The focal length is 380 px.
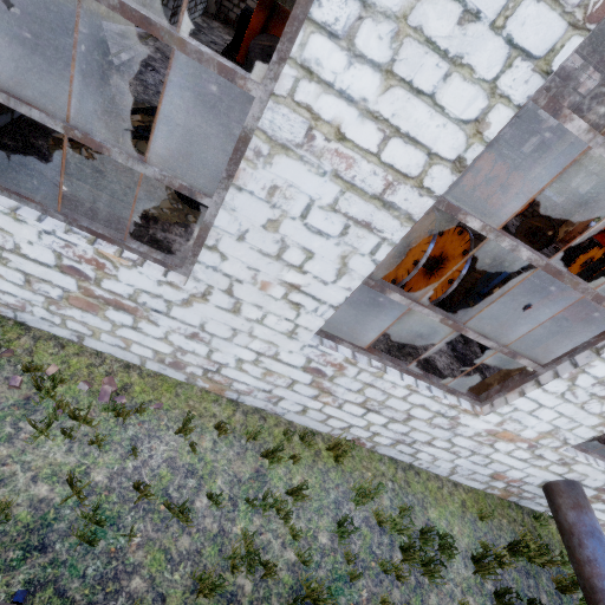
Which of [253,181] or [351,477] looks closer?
[253,181]

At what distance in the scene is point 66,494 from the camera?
12.4ft

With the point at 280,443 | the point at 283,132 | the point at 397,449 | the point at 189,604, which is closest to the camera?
the point at 283,132

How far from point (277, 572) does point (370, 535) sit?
5.27ft

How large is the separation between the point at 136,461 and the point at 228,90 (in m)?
12.0

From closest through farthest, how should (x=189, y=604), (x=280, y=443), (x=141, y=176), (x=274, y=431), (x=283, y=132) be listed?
1. (x=283, y=132)
2. (x=189, y=604)
3. (x=280, y=443)
4. (x=274, y=431)
5. (x=141, y=176)

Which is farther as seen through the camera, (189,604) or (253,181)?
(189,604)

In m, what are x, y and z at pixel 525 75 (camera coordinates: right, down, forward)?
(1.49, -1.52, 2.75)

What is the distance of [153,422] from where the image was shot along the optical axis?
15.6 feet

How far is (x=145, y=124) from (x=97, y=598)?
7.65 meters

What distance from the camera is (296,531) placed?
4670 millimetres

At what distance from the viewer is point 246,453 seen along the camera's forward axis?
203 inches

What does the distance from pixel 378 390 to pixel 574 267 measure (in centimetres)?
1849

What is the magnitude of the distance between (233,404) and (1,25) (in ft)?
20.8

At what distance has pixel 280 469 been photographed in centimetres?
528

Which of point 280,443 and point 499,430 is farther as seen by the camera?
point 499,430

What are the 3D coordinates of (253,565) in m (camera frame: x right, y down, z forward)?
(-0.56, 2.99, 4.11)

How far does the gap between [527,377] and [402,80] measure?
4.09 metres

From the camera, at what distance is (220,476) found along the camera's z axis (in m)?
4.76

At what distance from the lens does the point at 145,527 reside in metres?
3.96

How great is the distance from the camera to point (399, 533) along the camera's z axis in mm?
5540

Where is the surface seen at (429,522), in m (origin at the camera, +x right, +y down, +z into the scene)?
(2.02, 3.55, 6.04)

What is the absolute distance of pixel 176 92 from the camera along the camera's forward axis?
1067 cm
